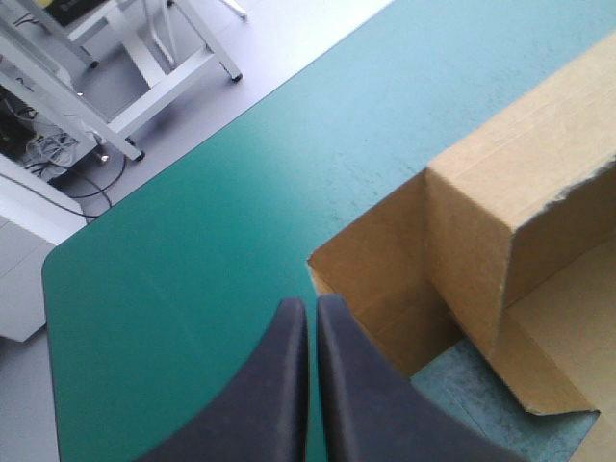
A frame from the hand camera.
Q1. Please tell me the depth of the surface at (222,112) as seen from the camera.
a: 202.1 cm
b: 97.1 cm
c: 291.7 cm
d: 140.1 cm
A1. a

Q2. how far away is the surface at (201,250) from the camera in this shot
a: 59.3 cm
b: 30.2 cm
A2. a

Q3. Find how much deeper the surface at (401,27) is than the surface at (302,317) in this image.
a: 15.0 cm
b: 53.5 cm
c: 28.3 cm
A3. b

Q4. Need depth of the surface at (299,60) from the camera.
a: 197.0 cm
b: 848.6 cm
c: 94.9 cm
d: 408.9 cm
A4. a

Q5. Say how far the surface at (401,27) is from the surface at (222,112).
a: 38.3 cm
b: 147.0 cm
c: 75.1 cm
A5. b

Q6. Which has more distance from the camera: the surface at (496,376) or the surface at (248,159)?
a: the surface at (496,376)
b: the surface at (248,159)
A6. b

